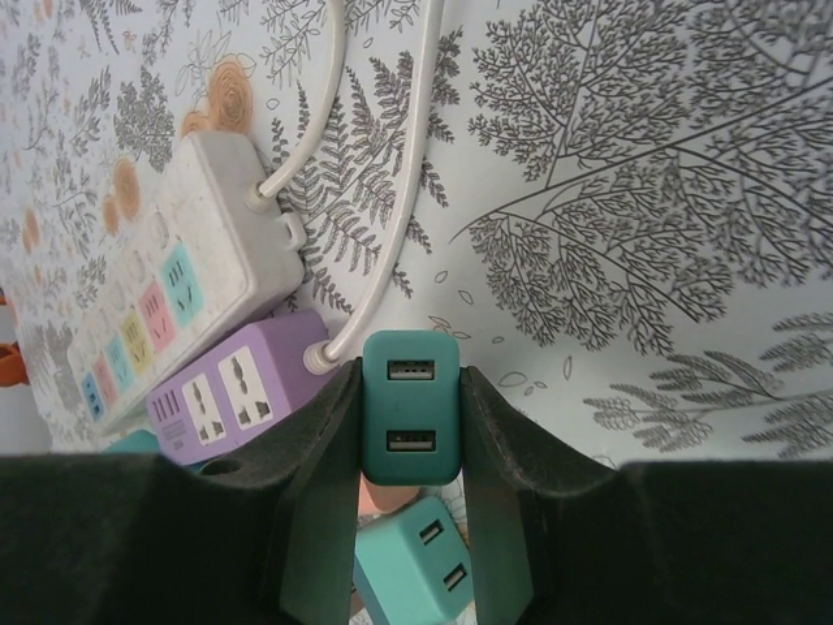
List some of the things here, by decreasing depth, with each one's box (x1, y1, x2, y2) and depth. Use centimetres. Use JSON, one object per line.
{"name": "white power strip", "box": [68, 132, 306, 434], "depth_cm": 23.3}
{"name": "purple power strip", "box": [146, 310, 335, 465], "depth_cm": 23.0}

